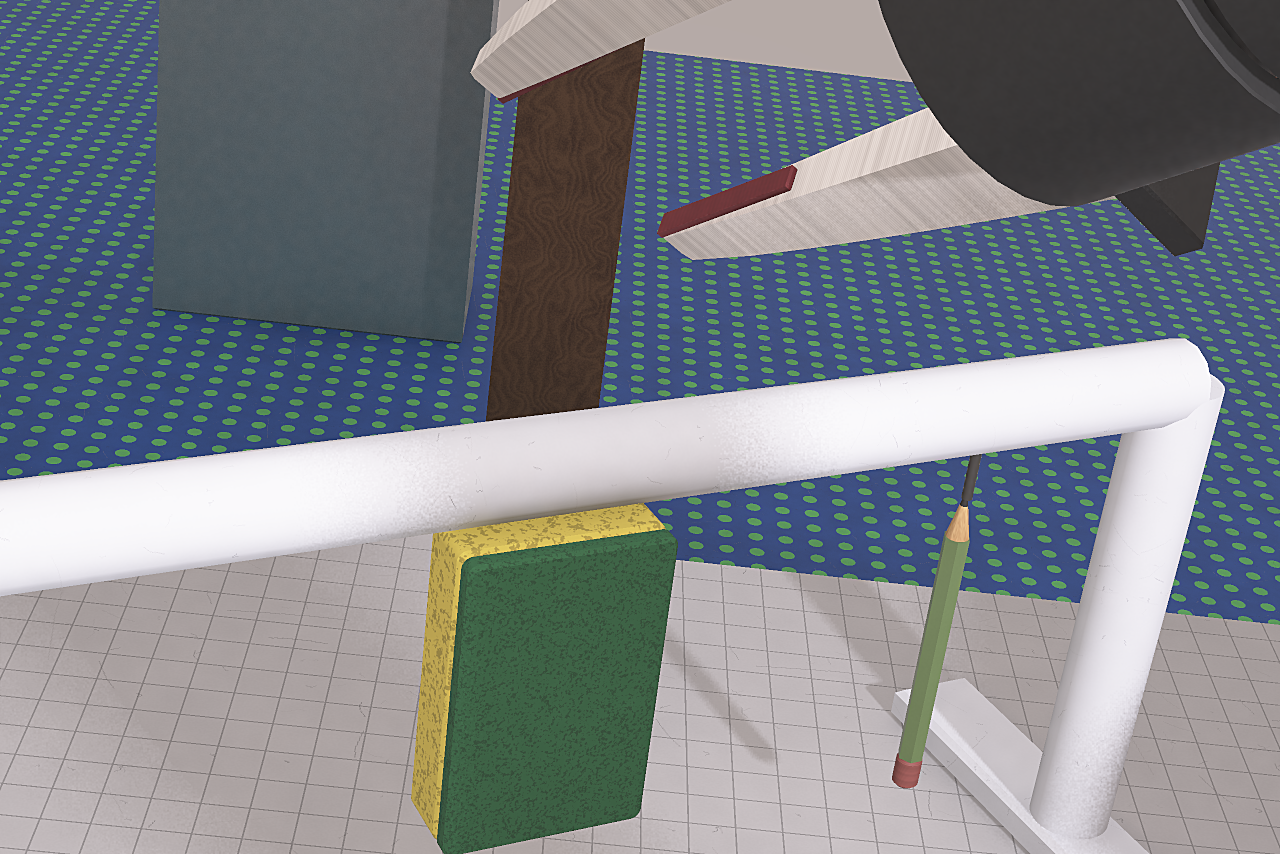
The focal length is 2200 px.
Question: Estimate depth: the pencil at (932, 649). (in cm) Tell me briefly.
Answer: 64.1 cm.

Question: How far does the sponge at (540, 675) lie from the point of view of this shot? (in cm) Answer in a sentence.
Answer: That's 54.7 cm.

Question: How far is point (926, 556) from where the picture was taken? (in cm) Tell me briefly.
Answer: 277.2 cm or so.

Question: Estimate depth: point (219, 121). (in cm) Tell me briefly.
Answer: About 300.9 cm.

Question: Is point (56, 391) nearer the camera than point (792, 841), or is it the reverse? Tell me briefly.
Answer: Should be point (792, 841).

